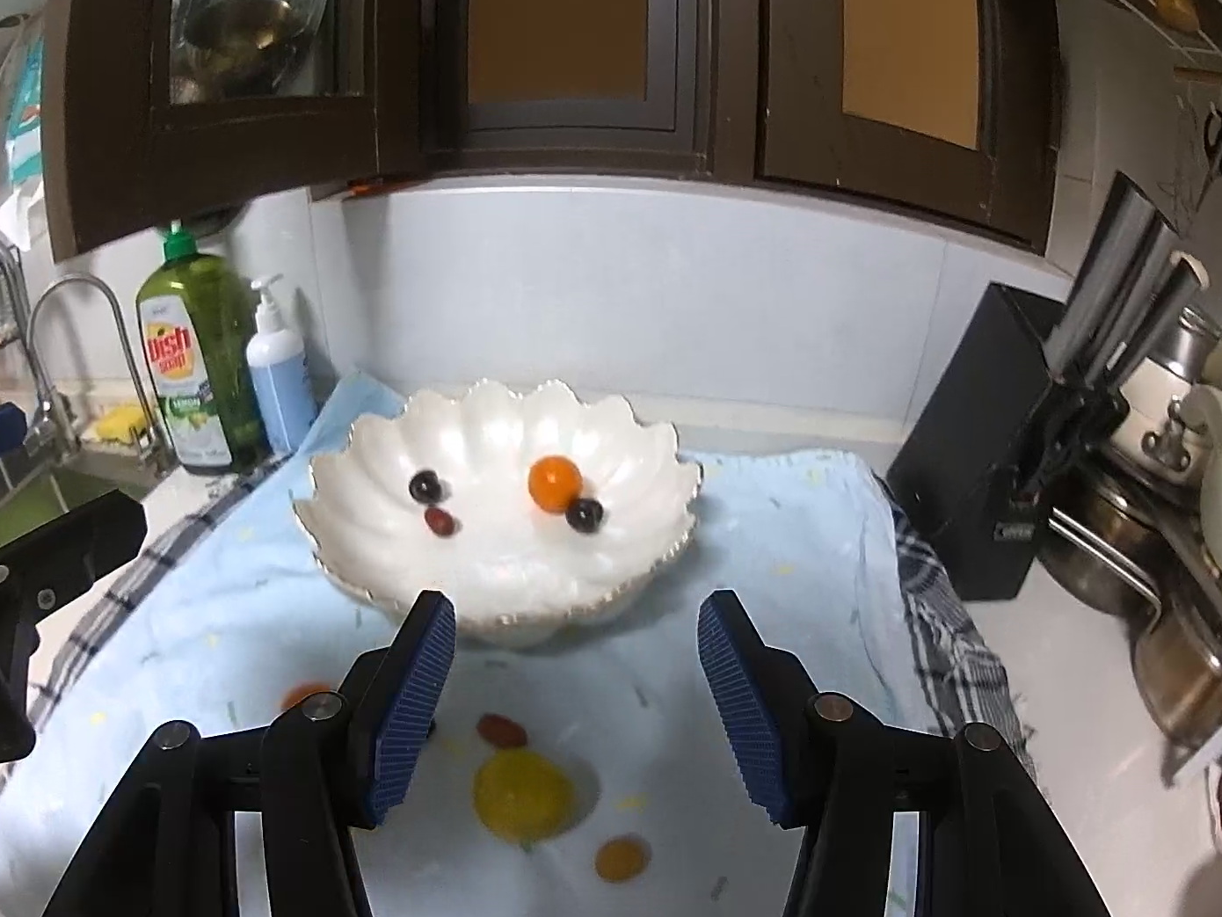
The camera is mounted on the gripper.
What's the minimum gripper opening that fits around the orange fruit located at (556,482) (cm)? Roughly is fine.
Roughly 4 centimeters.
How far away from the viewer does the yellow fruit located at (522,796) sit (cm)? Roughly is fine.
That's 20 centimeters.
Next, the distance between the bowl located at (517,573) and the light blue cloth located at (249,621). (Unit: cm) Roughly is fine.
It's about 20 centimeters.
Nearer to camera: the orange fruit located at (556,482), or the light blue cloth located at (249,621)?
The light blue cloth is closer to the camera.
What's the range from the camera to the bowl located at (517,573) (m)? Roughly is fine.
0.37 meters from the camera.
